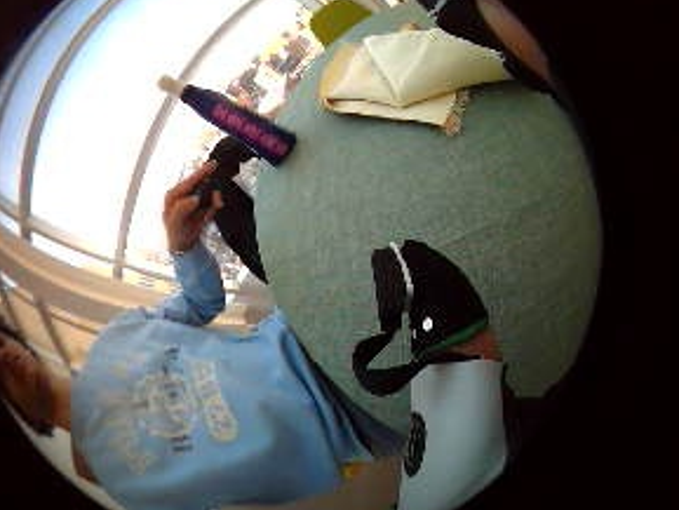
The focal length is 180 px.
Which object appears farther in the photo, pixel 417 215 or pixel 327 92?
pixel 327 92

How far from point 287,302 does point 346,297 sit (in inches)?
3.40

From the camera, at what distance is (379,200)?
0.596 ft

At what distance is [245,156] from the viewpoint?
0.64 metres

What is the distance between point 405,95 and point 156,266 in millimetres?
1955

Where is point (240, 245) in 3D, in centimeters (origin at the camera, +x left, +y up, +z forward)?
(36.5, 3.1, 61.3)

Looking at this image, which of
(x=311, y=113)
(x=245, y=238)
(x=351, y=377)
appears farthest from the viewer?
(x=245, y=238)

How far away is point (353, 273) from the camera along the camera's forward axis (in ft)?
0.59

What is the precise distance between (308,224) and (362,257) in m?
0.09

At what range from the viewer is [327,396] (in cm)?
19.7

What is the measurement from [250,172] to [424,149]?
702mm

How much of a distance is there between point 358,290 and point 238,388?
0.20 meters

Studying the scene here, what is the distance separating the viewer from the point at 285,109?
15.91 inches

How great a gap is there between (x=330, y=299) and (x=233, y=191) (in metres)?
0.67

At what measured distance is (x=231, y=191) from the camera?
61.3 centimetres

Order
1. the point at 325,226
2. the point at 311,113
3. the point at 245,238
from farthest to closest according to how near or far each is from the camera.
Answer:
the point at 245,238, the point at 311,113, the point at 325,226

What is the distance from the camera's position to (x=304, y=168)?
0.27 meters

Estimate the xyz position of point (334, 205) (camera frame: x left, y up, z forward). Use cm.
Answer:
(0.4, 5.9, 21.6)

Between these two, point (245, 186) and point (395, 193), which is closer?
point (395, 193)

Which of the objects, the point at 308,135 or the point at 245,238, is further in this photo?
the point at 245,238

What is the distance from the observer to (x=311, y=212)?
0.24 meters

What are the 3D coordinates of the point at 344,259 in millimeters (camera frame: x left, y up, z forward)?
(-5, -5, 190)

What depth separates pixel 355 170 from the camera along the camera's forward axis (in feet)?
0.68
